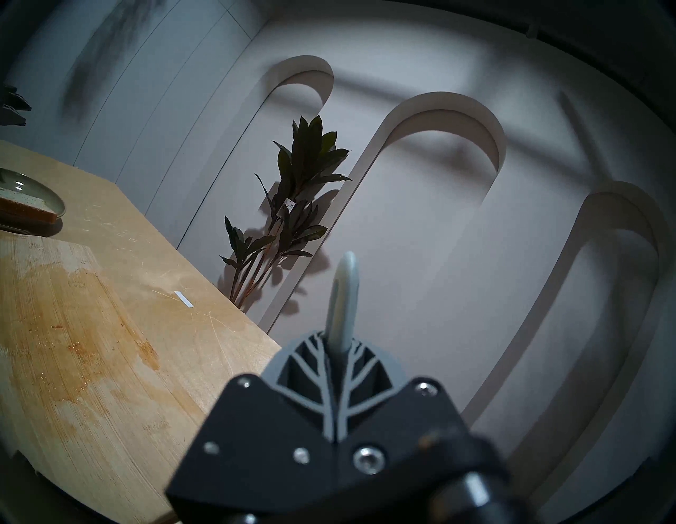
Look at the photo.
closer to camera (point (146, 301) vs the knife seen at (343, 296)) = the knife seen at (343, 296)
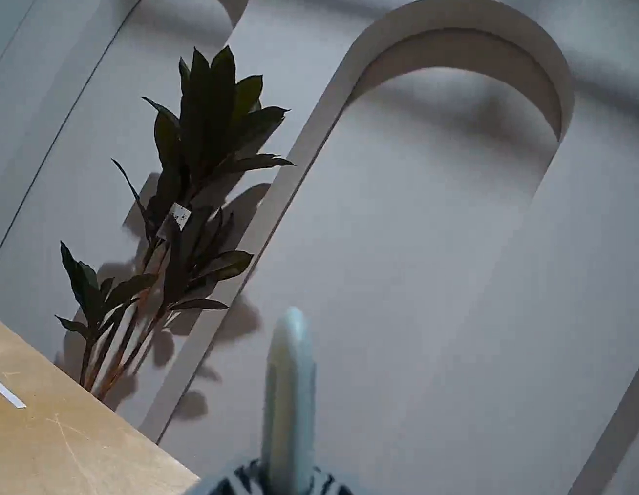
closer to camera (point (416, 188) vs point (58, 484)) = point (58, 484)
